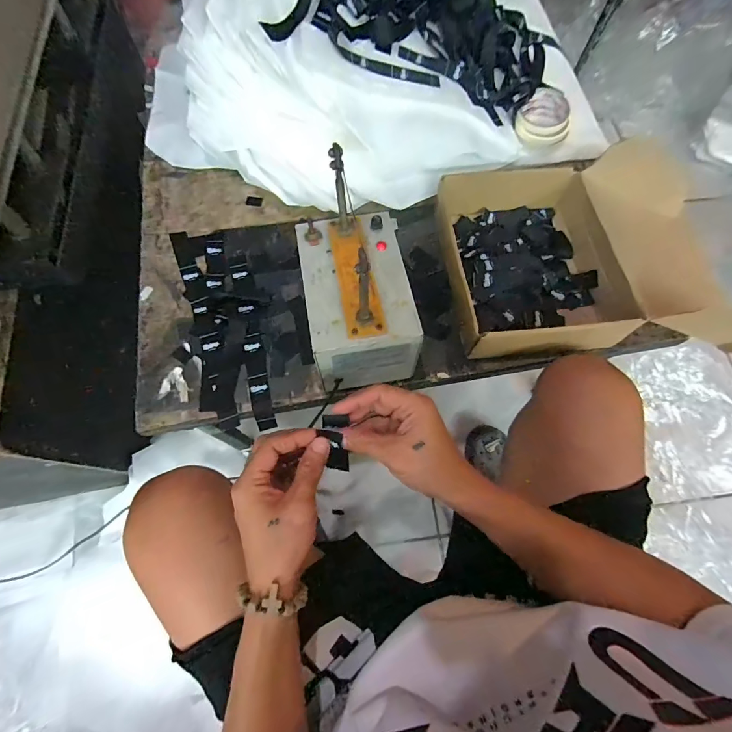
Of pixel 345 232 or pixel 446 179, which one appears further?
pixel 446 179

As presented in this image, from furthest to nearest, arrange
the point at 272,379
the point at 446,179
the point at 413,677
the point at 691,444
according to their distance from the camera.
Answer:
the point at 691,444
the point at 446,179
the point at 272,379
the point at 413,677

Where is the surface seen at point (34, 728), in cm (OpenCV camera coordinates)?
(-53.7, 58.6, 61.2)

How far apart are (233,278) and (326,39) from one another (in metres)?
0.364

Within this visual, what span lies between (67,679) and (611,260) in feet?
3.647

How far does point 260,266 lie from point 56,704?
0.813m

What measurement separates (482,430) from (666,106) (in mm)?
1211

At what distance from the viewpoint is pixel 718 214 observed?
1.164 meters

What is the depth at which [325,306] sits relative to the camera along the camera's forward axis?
40.1 centimetres

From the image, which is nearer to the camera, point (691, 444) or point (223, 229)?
point (223, 229)

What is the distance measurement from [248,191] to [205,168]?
0.084 metres

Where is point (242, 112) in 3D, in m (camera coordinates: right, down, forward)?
(-0.183, -0.377, 0.562)

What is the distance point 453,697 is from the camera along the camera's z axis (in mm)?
294

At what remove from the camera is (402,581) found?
1.725 feet

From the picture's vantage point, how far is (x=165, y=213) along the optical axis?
0.598 meters

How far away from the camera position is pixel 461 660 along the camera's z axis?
1.027 ft

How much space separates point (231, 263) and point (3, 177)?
0.257m

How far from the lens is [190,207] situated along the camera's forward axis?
609mm

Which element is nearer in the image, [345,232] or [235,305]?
[345,232]

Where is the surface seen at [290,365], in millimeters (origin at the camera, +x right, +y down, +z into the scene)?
(-101, 0, 509)

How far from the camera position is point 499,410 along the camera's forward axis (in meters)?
0.861

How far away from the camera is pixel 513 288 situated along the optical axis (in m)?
0.518

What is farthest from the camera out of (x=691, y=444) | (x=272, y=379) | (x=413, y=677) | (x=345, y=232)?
(x=691, y=444)
